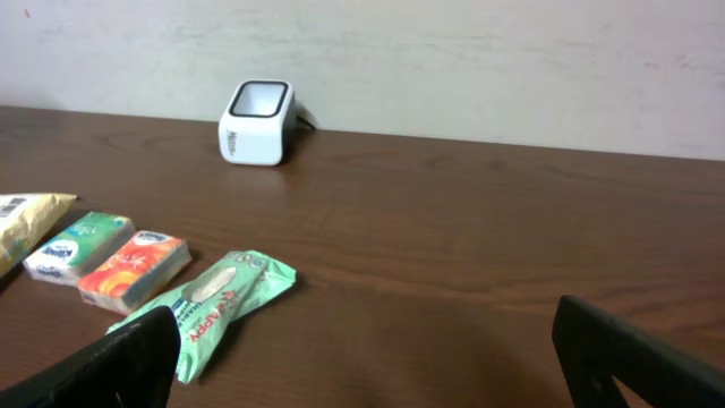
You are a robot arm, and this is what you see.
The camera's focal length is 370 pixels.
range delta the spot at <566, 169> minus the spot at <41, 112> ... -168 millimeters.
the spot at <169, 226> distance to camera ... 391 millimeters.
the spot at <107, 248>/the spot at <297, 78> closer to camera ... The spot at <107, 248>.
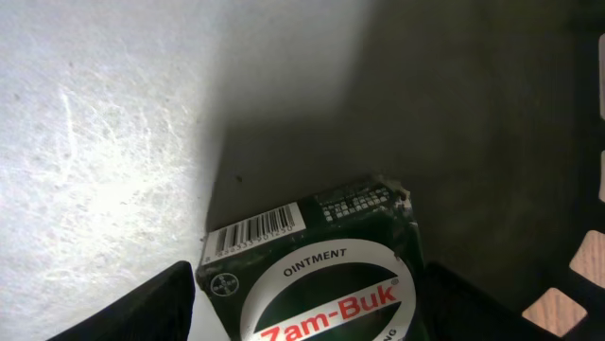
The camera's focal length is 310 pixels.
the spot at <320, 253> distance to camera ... 86 millimeters.
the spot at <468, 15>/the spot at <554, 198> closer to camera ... The spot at <468, 15>.
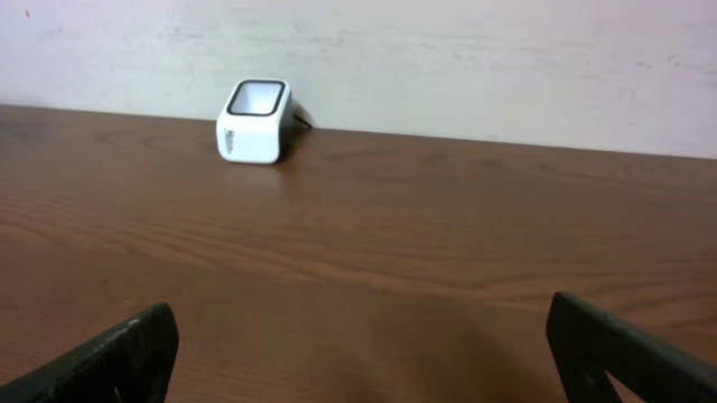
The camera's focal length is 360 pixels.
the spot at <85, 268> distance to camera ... 334 millimeters.
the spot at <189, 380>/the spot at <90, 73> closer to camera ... The spot at <189, 380>.
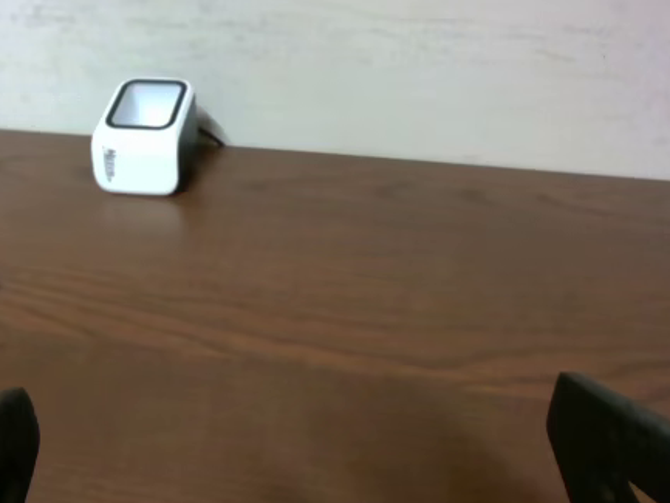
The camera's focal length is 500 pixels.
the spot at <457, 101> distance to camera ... 556 millimeters.
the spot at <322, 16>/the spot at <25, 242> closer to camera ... The spot at <25, 242>.
